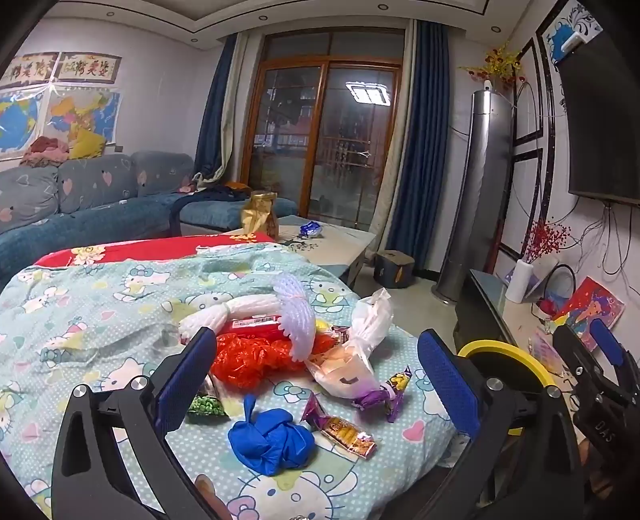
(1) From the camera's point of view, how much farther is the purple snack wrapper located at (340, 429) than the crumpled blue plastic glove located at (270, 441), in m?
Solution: 0.03
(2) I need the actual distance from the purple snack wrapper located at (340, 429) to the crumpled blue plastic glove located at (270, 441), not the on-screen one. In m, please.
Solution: 0.07
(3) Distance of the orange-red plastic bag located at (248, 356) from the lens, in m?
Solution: 0.23
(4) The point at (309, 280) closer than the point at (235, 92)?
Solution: yes
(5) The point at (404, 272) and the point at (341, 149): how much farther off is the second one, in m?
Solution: 0.54
